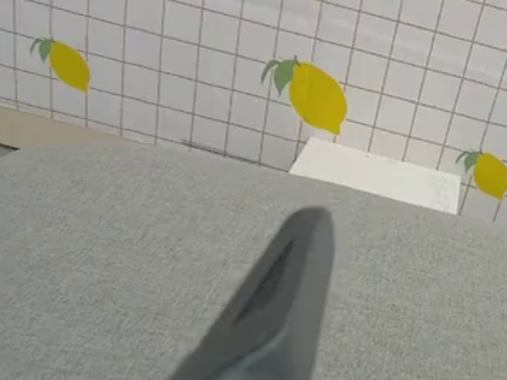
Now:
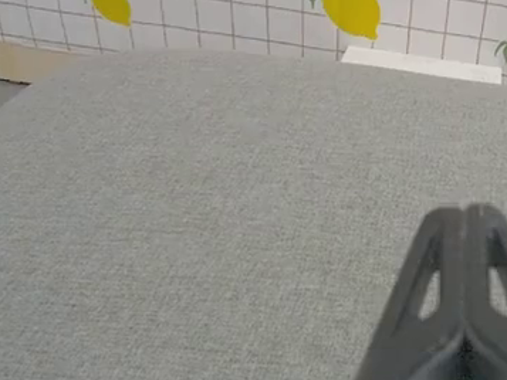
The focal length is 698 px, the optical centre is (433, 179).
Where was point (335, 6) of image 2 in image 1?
[302, 98]
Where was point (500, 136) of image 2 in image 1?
[469, 285]
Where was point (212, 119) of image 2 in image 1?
[170, 239]
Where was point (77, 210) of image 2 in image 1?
[11, 338]
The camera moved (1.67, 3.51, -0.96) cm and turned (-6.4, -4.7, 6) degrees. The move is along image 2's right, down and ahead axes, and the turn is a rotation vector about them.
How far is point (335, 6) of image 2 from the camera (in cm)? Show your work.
Same point in image 1: (302, 98)
Lens distortion: small
Without the rotation = (302, 98) rotated by (6.4, 4.7, -6) degrees = (347, 31)
Parallax in y = 31 - 6 = 25 px
Pixels from centre = 31 - 179 = -148 px
Depth = (focal length * move down - pixels from centre * move ahead) / parallax = (698 * 3.51 - (-148) * (-0.96)) / 25 = (2449.98 - 142.08) / 25 = 2307.9 / 25 = 92.3 cm
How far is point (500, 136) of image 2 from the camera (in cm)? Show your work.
Same point in image 1: (469, 285)
Lens distortion: small
Without the rotation = (469, 285) rotated by (6.4, 4.7, -6) degrees = (533, 200)
Parallax in y = 200 - 136 = 64 px
Pixels from centre = 200 - 179 = 21 px
Depth = (focal length * move down - pixels from centre * move ahead) / parallax = (698 * 3.51 - 21 * (-0.96)) / 64 = (2449.98 - (-20.16)) / 64 = 2470.14 / 64 = 38.6 cm
